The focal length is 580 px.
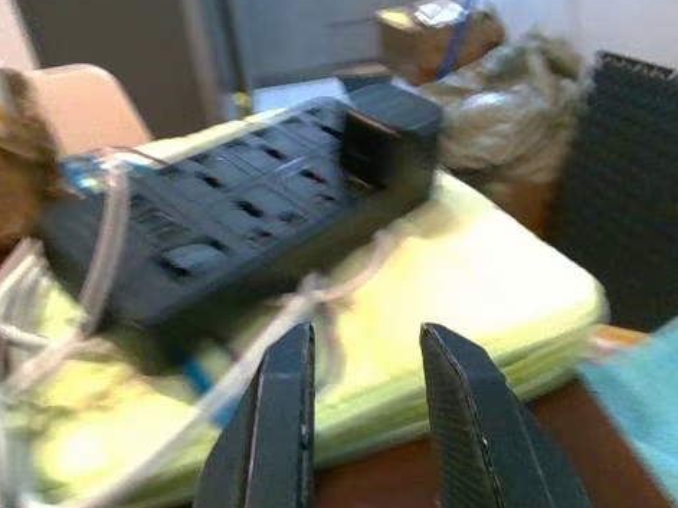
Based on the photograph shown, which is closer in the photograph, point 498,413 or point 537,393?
point 498,413

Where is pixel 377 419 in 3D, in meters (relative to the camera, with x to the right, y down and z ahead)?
(0.015, 0.063, 0.221)

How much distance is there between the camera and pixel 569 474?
0.075 m

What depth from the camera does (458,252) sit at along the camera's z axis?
28.6 centimetres

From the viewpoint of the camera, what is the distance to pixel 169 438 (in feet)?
0.618

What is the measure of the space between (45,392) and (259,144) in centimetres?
15.9

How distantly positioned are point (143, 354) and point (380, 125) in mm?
150

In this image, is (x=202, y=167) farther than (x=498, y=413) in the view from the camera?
Yes

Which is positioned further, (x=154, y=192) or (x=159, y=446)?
(x=154, y=192)

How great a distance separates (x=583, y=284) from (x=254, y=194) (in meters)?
0.153

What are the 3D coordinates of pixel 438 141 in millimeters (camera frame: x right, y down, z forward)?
(50, -56, 295)

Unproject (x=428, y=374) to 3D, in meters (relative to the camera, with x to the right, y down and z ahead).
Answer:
(0.017, 0.024, 0.114)

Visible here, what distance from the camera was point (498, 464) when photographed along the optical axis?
73mm

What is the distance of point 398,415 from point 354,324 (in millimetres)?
47

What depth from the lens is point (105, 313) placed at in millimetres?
219

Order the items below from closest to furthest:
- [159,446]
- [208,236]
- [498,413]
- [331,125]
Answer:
[498,413] → [159,446] → [208,236] → [331,125]

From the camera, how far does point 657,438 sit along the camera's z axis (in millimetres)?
270

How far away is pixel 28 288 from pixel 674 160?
106.2 centimetres

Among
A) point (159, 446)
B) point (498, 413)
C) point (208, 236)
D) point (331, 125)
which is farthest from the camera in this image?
point (331, 125)

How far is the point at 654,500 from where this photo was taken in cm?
19.2

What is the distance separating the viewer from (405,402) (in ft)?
0.730

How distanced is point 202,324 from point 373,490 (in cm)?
9.1

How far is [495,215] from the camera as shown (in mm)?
308
